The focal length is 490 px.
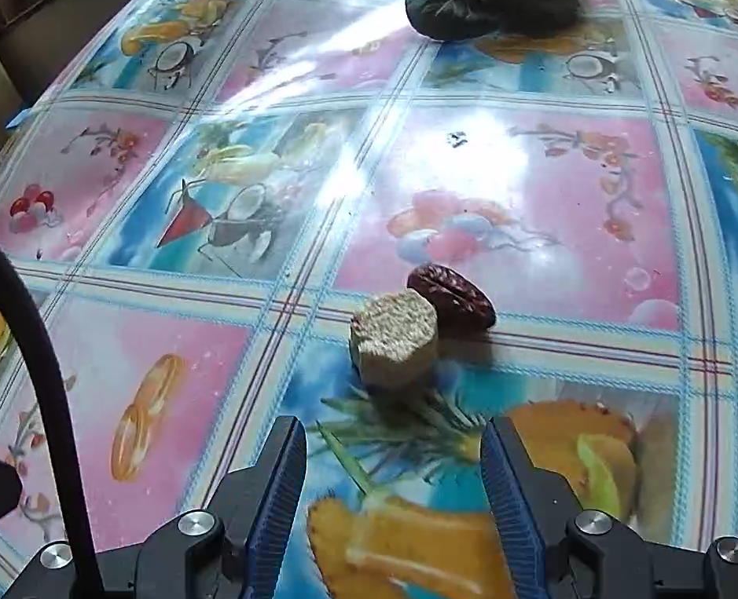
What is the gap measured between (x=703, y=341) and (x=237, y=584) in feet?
0.499

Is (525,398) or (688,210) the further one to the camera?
(688,210)

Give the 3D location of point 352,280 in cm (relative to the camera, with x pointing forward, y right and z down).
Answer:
(18.3, -0.6, -0.7)

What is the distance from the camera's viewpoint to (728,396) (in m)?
0.120

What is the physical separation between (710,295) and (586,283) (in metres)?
0.048

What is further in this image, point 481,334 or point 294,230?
point 294,230

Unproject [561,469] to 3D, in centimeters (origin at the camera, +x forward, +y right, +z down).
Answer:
(12.5, 5.5, 4.8)

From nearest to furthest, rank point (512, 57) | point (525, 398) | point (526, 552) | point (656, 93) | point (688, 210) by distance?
point (526, 552) → point (525, 398) → point (688, 210) → point (656, 93) → point (512, 57)

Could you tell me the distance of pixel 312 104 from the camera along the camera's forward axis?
0.274m

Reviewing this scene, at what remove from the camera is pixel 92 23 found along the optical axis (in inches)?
50.02

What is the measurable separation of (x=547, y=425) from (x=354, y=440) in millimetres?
59

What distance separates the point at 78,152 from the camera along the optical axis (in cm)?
29.9

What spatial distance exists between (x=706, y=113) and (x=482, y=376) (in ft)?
0.646

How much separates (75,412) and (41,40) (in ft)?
6.284

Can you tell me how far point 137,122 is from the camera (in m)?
0.305

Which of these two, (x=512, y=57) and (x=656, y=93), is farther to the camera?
(x=512, y=57)

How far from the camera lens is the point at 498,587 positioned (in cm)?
11.0

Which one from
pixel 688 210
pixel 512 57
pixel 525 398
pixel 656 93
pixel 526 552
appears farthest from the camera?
pixel 512 57

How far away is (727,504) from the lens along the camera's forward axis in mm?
102

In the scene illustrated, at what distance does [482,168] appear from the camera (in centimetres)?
20.4

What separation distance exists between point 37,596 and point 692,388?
171mm

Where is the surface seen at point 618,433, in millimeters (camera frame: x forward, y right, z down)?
(126, 73, 40)

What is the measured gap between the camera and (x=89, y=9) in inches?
48.29
